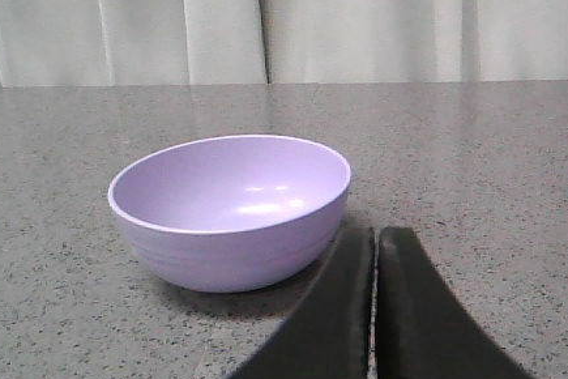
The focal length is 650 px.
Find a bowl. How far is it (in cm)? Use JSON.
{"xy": [220, 213], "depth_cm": 41.1}
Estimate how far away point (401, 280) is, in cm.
9.5
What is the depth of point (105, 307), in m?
0.352
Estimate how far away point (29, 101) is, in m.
0.738
